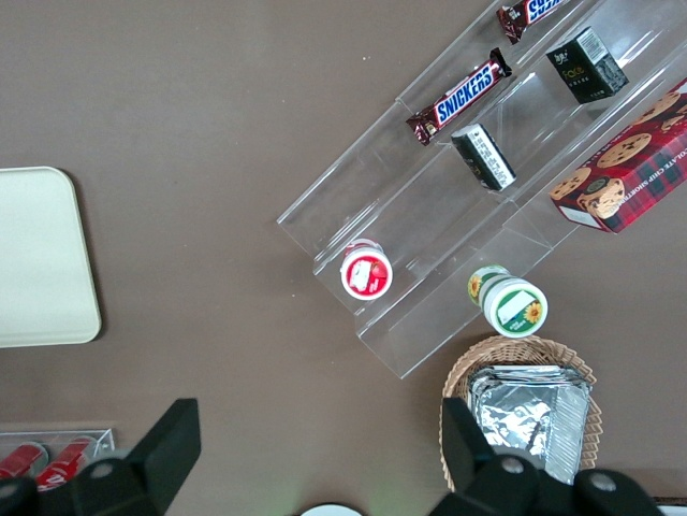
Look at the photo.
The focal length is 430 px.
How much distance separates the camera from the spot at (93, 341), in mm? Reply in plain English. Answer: Along the camera's viewing axis, the spot at (93, 341) is 640 mm out.
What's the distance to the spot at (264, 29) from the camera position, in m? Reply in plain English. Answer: In this image, the depth of the spot at (264, 29) is roughly 0.537 m.
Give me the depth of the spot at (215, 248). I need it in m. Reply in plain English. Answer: The spot at (215, 248) sits 0.604 m from the camera.
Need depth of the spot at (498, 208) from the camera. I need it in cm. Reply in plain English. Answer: The camera sees the spot at (498, 208) at a depth of 51.2 cm.
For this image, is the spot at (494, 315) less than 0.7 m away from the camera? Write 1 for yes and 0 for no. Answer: 1
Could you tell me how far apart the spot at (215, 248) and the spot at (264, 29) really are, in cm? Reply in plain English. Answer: Going straight from the spot at (215, 248) to the spot at (264, 29) covers 29.4 cm.
